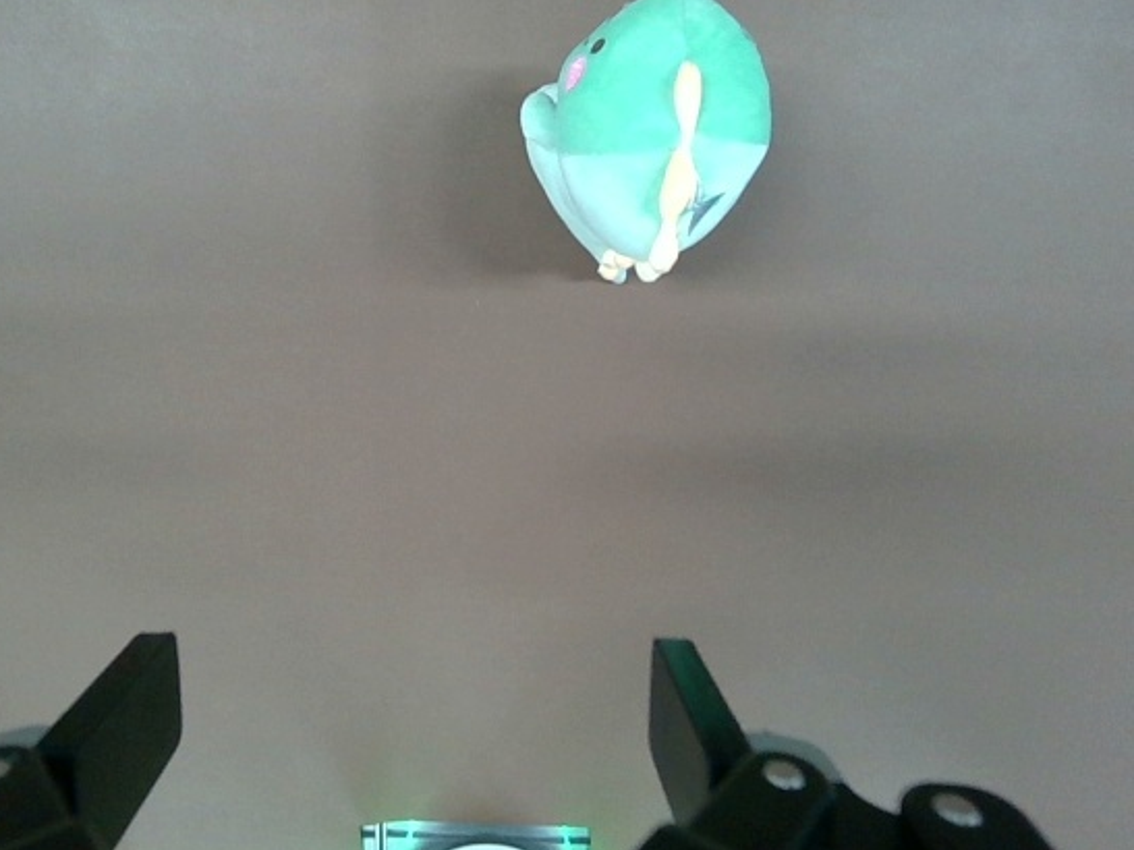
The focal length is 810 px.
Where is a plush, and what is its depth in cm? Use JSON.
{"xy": [647, 139], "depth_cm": 35.9}
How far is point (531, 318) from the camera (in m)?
0.56
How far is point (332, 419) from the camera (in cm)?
58.7
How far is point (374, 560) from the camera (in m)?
0.62
